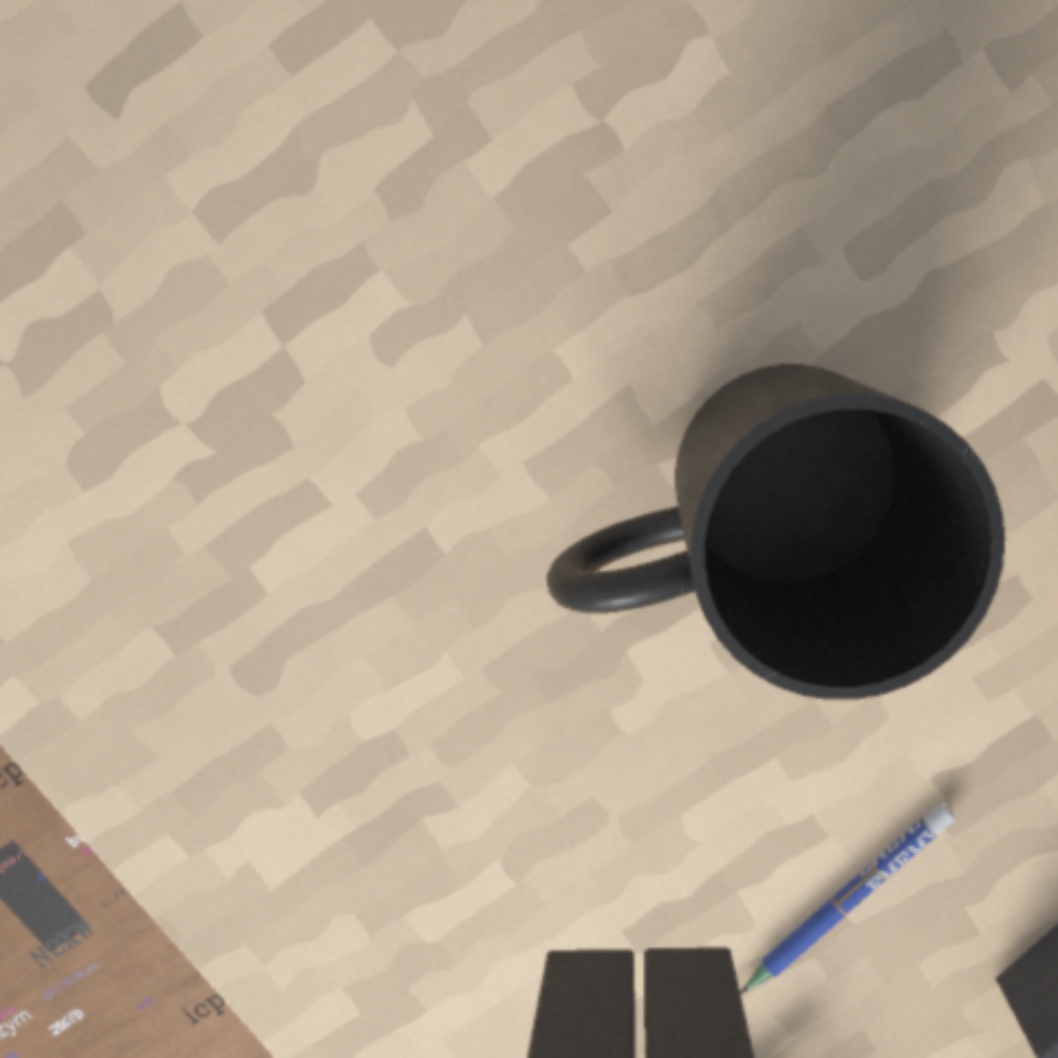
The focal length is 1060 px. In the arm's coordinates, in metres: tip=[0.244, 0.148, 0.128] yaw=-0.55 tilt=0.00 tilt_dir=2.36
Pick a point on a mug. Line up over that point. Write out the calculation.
Mug: at (812, 536)
Spot straight below the gripper: (636, 553)
Gap right in the image ≈ 0.053 m
Gap up in the image ≈ 0.005 m
Image right, in the arm's axes = (cos(yaw), sin(yaw)) = (cos(-0.55), sin(-0.55)) = (0.853, -0.523)
Image up, in the arm's axes = (-sin(yaw), cos(yaw)) = (0.523, 0.853)
Move = gap right × image right + gap up × image up = 0.053 × (0.853, -0.523) + 0.005 × (0.523, 0.853) = (0.048, -0.023) m
Goal = tip + move = (0.244, 0.148) + (0.048, -0.023) = (0.292, 0.125) m
Length of the move = √(0.048² + (-0.023)²) = 0.053 m
Lined up already (within 0.02 m)? 0.053 ≥ 0.02, so no
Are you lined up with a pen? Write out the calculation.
Pen: at (854, 893)
Spot straight below the gripper: (636, 553)
Gap right in the image ≈ 0.068 m
Gap up in the image ≈ -0.112 m
Image right, in the arm's axes = (cos(yaw), sin(yaw)) = (cos(-0.55), sin(-0.55)) = (0.853, -0.523)
Image up, in the arm's axes = (-sin(yaw), cos(yaw)) = (0.523, 0.853)
Move = gap right × image right + gap up × image up = 0.068 × (0.853, -0.523) + (-0.112) × (0.523, 0.853) = (-0.001, -0.131) m
Goal = tip + move = (0.244, 0.148) + (-0.001, -0.131) = (0.243, 0.017) m
Length of the move = √((-0.001)² + (-0.131)²) = 0.131 m
Lined up (within 0.02 m)? 0.131 ≥ 0.02, so no
